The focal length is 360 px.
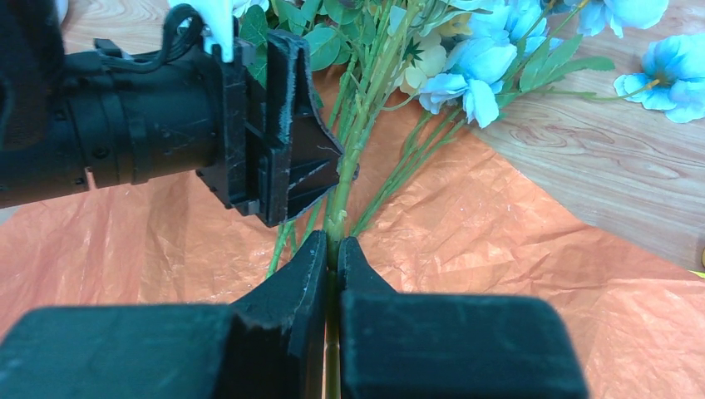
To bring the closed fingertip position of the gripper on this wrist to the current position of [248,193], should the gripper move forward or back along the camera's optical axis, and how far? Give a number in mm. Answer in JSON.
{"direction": "forward", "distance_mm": 44}

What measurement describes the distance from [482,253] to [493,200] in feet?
0.147

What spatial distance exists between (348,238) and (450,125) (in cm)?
21.2

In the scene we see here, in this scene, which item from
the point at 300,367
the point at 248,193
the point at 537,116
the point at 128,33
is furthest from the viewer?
the point at 128,33

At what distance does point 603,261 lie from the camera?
24.1 centimetres

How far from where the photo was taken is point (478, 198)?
0.938 ft

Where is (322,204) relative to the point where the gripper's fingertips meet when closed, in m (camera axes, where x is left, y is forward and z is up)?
(0.015, 0.143, 0.012)

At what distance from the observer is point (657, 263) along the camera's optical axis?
226 mm

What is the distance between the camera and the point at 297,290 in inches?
3.38

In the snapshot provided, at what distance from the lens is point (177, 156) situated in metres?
0.164

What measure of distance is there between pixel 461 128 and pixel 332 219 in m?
0.205

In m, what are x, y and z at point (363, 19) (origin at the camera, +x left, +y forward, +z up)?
(-0.011, 0.276, 0.138)

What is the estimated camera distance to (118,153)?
5.77 inches

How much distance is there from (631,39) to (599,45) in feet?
0.093

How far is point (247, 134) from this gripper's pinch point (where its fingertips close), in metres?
0.074

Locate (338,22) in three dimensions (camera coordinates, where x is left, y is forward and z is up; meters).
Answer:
(0.008, 0.279, 0.138)

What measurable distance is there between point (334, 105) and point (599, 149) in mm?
224

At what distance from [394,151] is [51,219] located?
0.973 feet

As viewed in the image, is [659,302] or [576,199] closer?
[659,302]

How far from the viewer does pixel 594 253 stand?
0.814ft

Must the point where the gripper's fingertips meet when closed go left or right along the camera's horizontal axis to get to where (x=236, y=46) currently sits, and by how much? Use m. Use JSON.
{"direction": "left", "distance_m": 0.042}

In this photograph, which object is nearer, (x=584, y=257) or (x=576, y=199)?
(x=584, y=257)

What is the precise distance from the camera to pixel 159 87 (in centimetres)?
15.4

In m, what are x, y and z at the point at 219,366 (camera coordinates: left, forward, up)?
(0.013, 0.035, -0.017)

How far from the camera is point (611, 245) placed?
9.72 inches

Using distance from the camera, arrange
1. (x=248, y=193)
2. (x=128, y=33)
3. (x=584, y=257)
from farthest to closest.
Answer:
(x=128, y=33)
(x=584, y=257)
(x=248, y=193)

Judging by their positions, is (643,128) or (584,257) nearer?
(584,257)
